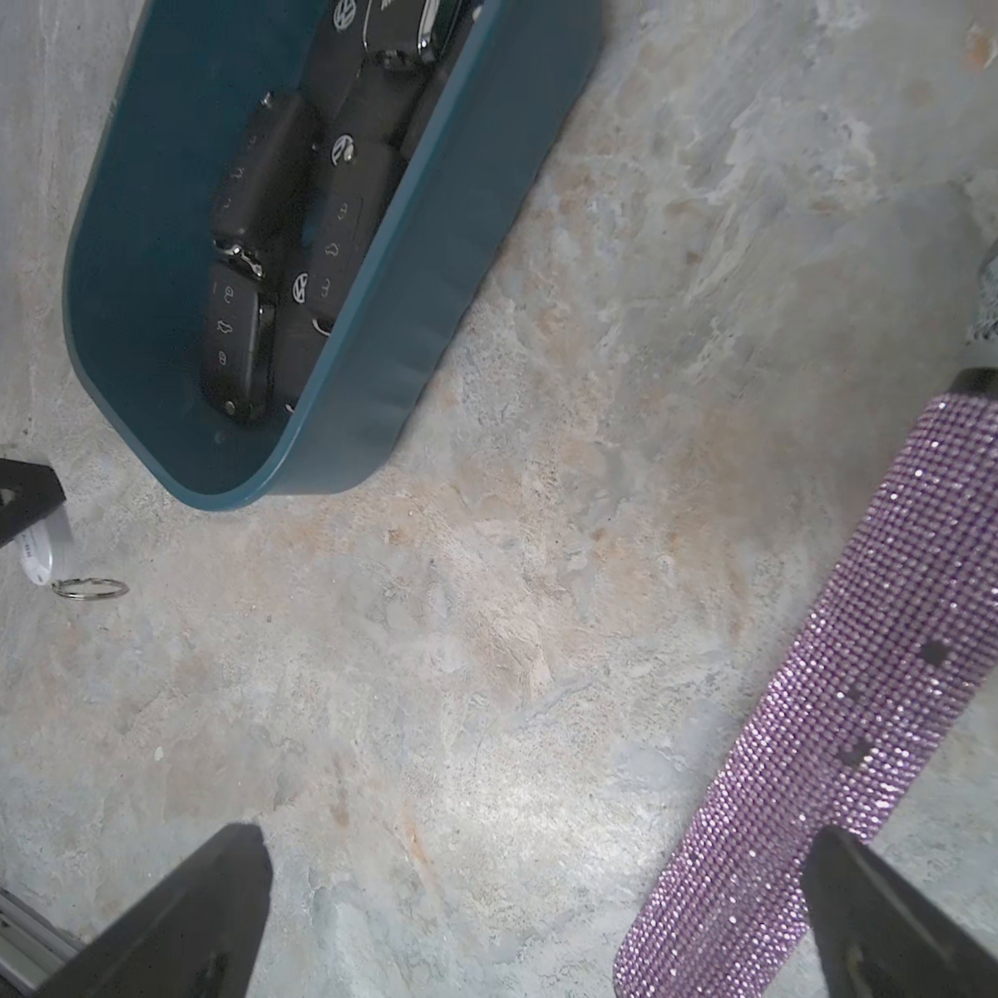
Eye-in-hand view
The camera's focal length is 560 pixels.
Operator: What is the full left/right, up/down, forward/back move of the jaws toward the glittery purple microphone at [921, 649]?
Robot: 3.5 inches to the right; 0.2 inches up; 1.6 inches forward
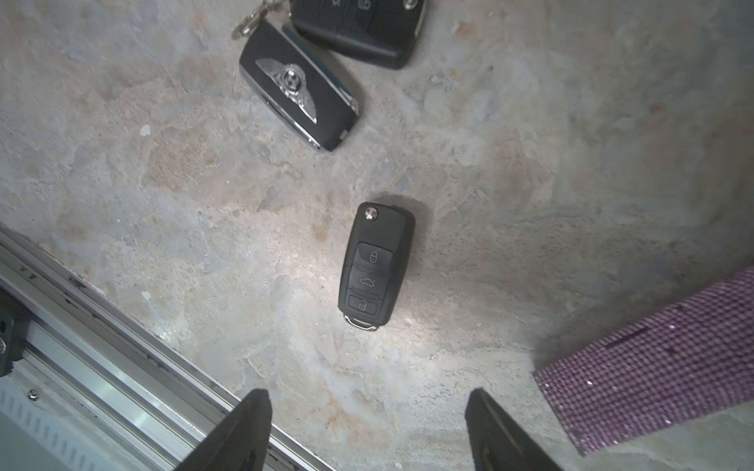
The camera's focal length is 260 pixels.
Operator: What is the full left/right, up/down, forward/back move of the jaws toward the winged-logo key at [297, 87]?
Robot: 1.5 inches to the left; 3.8 inches up; 3.8 inches forward
